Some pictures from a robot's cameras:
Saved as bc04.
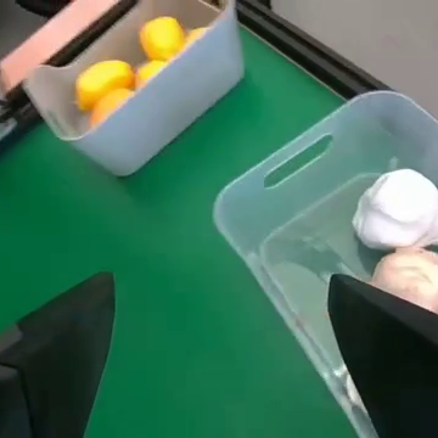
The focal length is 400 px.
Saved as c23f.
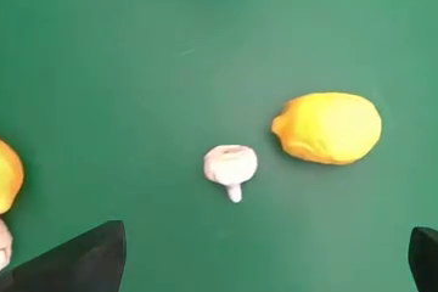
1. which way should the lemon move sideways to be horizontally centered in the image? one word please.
left
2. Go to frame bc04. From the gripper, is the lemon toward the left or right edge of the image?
left
